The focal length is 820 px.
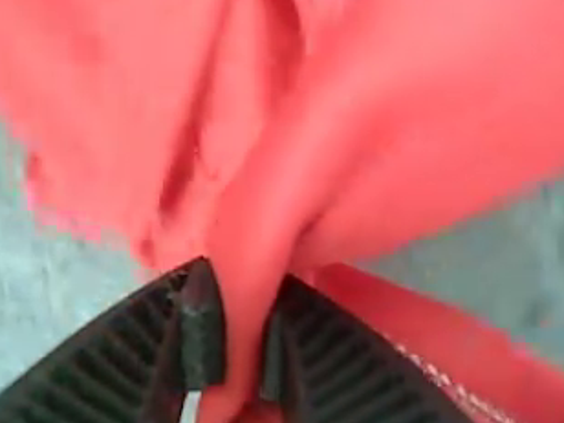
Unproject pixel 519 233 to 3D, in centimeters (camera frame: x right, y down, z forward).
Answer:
(6.4, 0.6, 22.3)

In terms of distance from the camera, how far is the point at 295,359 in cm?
11.3

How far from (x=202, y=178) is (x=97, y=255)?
43 millimetres

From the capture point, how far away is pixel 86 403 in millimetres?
101

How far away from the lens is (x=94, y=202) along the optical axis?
0.683 feet

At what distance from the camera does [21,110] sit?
0.198 meters

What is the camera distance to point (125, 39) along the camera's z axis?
0.605 ft

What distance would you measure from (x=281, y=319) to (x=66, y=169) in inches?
3.89

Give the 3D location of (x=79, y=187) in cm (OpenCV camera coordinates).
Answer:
(-5.0, -0.6, 20.6)

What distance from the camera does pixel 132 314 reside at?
0.119 m

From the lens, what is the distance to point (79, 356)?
0.108 m

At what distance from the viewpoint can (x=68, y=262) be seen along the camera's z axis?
22.4 centimetres

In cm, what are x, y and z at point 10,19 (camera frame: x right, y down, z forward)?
(-6.1, -4.3, 18.5)

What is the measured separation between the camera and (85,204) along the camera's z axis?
0.693ft

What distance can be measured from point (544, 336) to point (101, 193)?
0.425 ft
